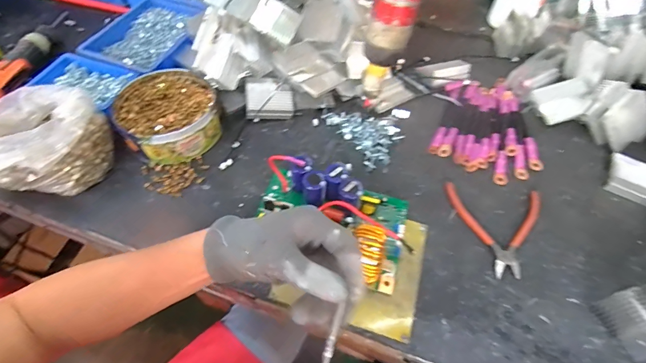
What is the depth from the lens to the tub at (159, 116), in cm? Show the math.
Opposite edges: (110, 116), (220, 116)
Physical size parallel to the image plane: about 17.2 cm
Size in the image = 220 - 110 = 110 px
Focal length: about 350 px
Depth = focal length * physical size / size in the image = 350 * 17.2 / 110 = 54.7 cm
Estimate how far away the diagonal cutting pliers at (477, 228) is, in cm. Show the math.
Opposite edges: (446, 182), (520, 278)
Physical size parallel to the image plane: about 16.4 cm
Size in the image = sqrt((520 - 446)^2 + (278 - 182)^2) = 121 px
Depth = focal length * physical size / size in the image = 350 * 16.4 / 121 = 47.4 cm
